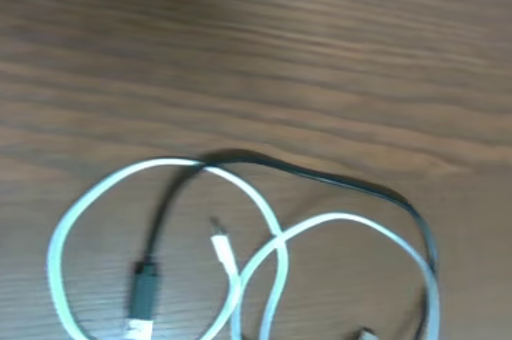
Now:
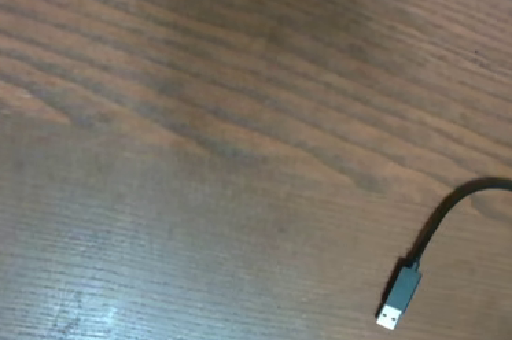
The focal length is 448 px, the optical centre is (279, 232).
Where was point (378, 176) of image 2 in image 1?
[94, 160]
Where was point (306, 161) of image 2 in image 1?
[0, 163]
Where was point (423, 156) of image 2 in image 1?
[141, 129]
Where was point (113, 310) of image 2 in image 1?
out of view
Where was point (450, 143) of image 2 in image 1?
[169, 108]
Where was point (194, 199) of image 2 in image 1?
out of view
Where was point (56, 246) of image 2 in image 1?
out of view
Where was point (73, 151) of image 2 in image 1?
out of view
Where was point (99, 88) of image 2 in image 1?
out of view
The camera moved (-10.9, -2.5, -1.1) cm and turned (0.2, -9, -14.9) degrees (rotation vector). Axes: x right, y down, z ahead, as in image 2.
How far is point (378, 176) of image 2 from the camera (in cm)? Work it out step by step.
Match in image 1: (94, 160)
Lens distortion: small
Corrected for the turn = (94, 160) rotated by (-0.2, 9, 14.9) degrees = (194, 131)
Shift in x = 194 - 378 = -184 px
Pixels from centre = 194 - 279 = -85 px
Depth = (focal length · move right - pixels from centre · move ahead) / shift = (448 · (-10.9) - (-85) · (-1.1)) / (-184) = (-4883.2 - 93.5) / (-184) = -4976.7 / (-184) = 27.0 cm
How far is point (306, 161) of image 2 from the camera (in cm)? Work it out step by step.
Match in image 1: (0, 163)
Lens distortion: small
Corrected for the turn = (0, 163) rotated by (-0.2, 9, 14.9) degrees = (113, 114)
Shift in x = 113 - 306 = -193 px
Pixels from centre = 113 - 279 = -166 px
Depth = (focal length · move right - pixels from centre · move ahead) / shift = (448 · (-10.9) - (-166) · (-1.1)) / (-193) = (-4883.2 - 182.6) / (-193) = -5065.8 / (-193) = 26.2 cm
